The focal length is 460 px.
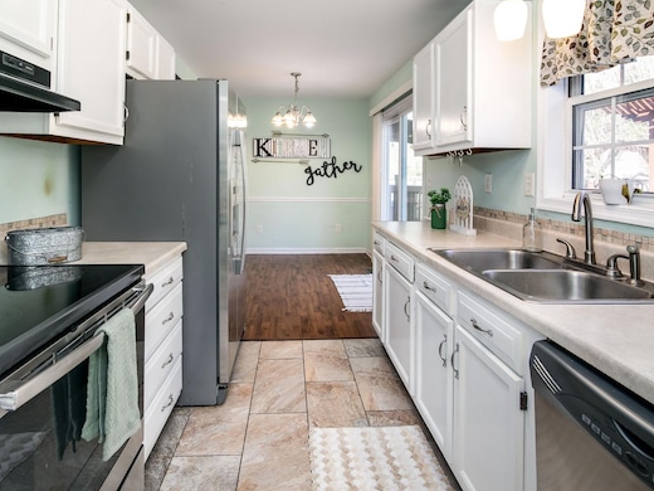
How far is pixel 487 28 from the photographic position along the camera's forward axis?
7.44ft

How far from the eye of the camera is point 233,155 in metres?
2.49

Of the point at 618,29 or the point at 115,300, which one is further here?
the point at 618,29

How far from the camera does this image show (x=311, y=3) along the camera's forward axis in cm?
315

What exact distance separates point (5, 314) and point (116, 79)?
1385 millimetres

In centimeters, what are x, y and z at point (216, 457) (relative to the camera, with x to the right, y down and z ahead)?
(-47, 91, 194)

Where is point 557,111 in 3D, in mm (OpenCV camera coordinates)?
(1094, -638, 2227)

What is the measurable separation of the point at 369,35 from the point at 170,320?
303 centimetres

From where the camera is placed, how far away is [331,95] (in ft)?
22.1

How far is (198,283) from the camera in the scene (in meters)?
2.35

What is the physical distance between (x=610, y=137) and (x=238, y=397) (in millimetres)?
2193

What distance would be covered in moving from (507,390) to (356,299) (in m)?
3.33

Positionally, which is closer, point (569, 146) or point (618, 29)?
point (618, 29)

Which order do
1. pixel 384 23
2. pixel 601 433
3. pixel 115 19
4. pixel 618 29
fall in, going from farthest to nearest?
pixel 384 23
pixel 115 19
pixel 618 29
pixel 601 433

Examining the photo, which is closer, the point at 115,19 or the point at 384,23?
the point at 115,19

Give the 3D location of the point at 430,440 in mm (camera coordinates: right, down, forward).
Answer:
(472, 889, 2120)

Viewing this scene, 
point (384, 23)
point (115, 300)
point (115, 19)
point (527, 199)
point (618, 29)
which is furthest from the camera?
point (384, 23)

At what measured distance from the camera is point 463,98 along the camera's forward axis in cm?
236

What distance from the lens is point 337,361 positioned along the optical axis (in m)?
3.02

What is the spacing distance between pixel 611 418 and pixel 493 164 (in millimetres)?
2183

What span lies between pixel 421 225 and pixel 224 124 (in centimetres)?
156

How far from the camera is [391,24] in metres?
3.64

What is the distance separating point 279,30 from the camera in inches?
147
